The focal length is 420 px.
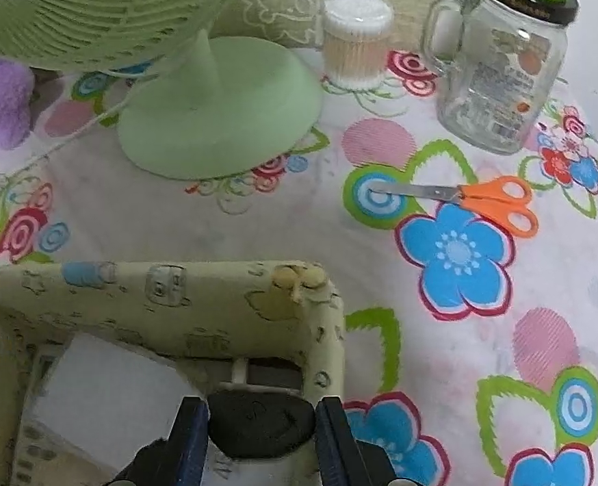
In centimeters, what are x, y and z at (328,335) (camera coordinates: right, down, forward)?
(1.0, 3.1, 13.9)

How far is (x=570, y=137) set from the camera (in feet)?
1.057

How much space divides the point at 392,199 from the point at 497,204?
3.11 inches

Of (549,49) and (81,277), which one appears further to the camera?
(549,49)

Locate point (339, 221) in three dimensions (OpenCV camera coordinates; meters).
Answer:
(0.027, -0.014, 0.277)

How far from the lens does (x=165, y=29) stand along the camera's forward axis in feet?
0.612

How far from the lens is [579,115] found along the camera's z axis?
1.109ft

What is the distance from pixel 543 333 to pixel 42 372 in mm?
306

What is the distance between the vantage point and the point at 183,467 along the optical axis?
0.079 meters

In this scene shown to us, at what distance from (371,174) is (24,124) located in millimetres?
329

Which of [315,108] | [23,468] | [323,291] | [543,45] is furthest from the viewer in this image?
[315,108]

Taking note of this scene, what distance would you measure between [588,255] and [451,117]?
148 millimetres

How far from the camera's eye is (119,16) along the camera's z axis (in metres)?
0.152

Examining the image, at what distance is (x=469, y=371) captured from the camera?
8.75 inches

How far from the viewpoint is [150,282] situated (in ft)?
0.500

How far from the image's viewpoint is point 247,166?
0.302 meters

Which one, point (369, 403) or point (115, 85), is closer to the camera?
point (369, 403)

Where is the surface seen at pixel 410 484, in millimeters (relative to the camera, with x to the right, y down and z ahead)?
(24, 47, 72)

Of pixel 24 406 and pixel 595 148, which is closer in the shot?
pixel 24 406

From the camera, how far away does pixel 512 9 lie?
0.206 metres

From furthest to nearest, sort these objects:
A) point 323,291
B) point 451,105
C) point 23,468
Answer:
point 451,105
point 23,468
point 323,291

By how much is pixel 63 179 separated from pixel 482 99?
0.333 meters

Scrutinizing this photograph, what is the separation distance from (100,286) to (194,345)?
0.060 meters
